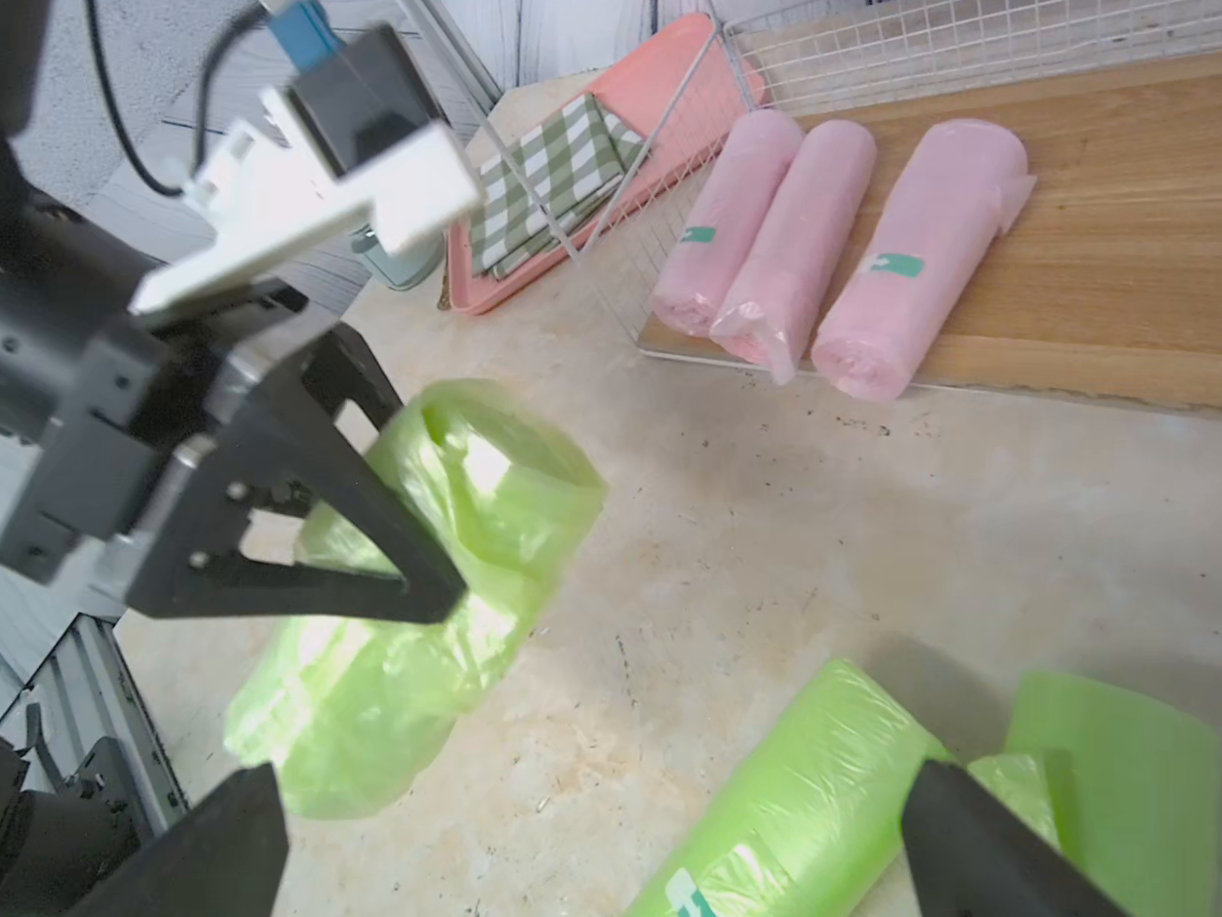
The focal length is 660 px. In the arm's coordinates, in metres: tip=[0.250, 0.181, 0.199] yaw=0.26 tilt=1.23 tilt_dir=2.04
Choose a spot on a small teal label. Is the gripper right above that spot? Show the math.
Small teal label: at (899, 266)
Where the gripper would land: (871, 902)
Gap right in the picture ≈ 0.071 m
Gap up in the picture ≈ 0.205 m
Picture right, in the arm's axes = (cos(yaw), sin(yaw)) = (cos(0.26), sin(0.26)) = (0.966, 0.257)
Picture up, in the arm's axes = (-sin(yaw), cos(yaw)) = (-0.257, 0.966)
Move = gap right · picture right + gap up · picture up = 0.071 · (0.966, 0.257) + 0.205 · (-0.257, 0.966) = (0.016, 0.216) m
New position = tip + move = (0.250, 0.181) + (0.016, 0.216) = (0.266, 0.397) m
Length of the move = √(0.016² + 0.216²) = 0.217 m
Lined up (within 0.02 m)? 0.217 ≥ 0.02, so no
